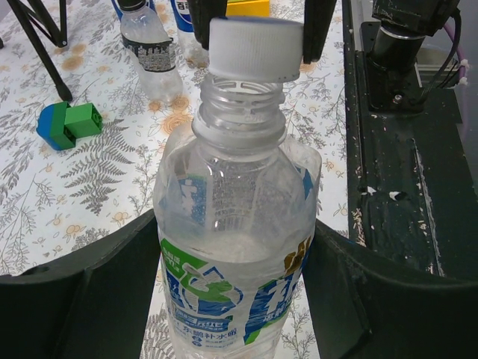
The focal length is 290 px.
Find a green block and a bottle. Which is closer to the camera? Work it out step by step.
Green block: at (84, 121), depth ≈ 40.5 cm
Bottle: at (234, 196), depth ≈ 9.8 cm
Comparison: 9.8 < 40.5
Closer to the camera: bottle
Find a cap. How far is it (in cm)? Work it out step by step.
Pixel: (251, 48)
Edge pixels: (209, 47), (301, 51)
Size in pixels = √((301 − 209)² + (51 − 47)²) = 92 px
Physical size ≈ 2.7 cm
Depth = focal length × physical size ÷ size in pixels = 290 × 2.7 ÷ 92 = 8.5 cm
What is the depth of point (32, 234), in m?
0.356
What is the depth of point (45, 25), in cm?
49.9
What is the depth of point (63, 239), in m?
0.348
